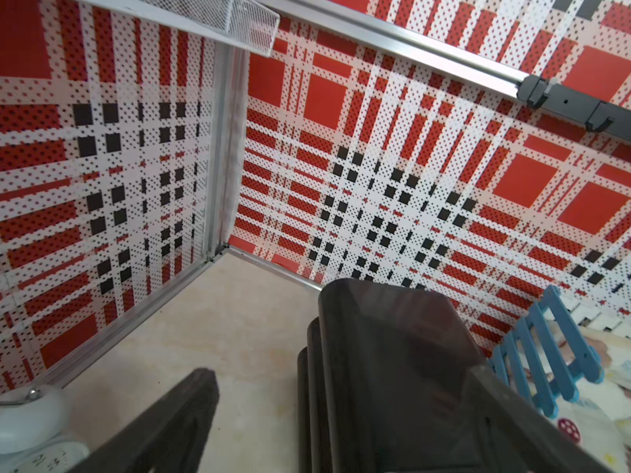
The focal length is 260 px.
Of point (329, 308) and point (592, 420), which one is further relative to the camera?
point (592, 420)

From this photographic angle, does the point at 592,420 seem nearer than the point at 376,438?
No

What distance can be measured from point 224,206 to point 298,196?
0.16 metres

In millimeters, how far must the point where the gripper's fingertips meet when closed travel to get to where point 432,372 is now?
202

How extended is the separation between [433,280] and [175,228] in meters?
0.53

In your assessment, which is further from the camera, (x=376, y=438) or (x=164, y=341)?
(x=164, y=341)

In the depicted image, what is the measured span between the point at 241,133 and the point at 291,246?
0.832 feet

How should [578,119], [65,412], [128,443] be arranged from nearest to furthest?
[128,443], [65,412], [578,119]

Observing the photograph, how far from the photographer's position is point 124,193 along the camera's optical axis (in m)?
0.40

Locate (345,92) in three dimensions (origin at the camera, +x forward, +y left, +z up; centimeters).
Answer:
(45.0, -5.4, 23.1)

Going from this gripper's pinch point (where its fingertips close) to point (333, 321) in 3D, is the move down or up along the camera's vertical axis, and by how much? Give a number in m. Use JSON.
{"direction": "down", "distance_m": 0.036}

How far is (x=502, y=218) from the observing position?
454 millimetres

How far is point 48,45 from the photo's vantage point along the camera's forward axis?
26.5 cm

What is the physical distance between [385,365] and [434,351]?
0.07 meters

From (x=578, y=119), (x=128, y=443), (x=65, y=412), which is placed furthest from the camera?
(x=578, y=119)

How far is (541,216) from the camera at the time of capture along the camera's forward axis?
0.43 m

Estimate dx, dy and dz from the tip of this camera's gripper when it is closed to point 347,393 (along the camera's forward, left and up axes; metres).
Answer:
(0.138, -0.020, -0.079)

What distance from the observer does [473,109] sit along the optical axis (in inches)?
15.54

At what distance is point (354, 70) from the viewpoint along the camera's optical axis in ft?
1.41

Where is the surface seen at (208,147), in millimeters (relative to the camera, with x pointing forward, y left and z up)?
(524, 201, 159)

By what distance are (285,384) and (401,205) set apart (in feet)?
1.17

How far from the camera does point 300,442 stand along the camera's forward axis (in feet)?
1.07

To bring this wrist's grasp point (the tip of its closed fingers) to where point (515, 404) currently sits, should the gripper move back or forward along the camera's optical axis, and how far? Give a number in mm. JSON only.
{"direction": "back", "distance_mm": 25}

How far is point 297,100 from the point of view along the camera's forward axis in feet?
1.59

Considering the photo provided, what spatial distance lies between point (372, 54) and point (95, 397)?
572 millimetres

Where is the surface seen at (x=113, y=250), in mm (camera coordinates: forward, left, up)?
(421, 296, -20)

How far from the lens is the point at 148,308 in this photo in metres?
0.49
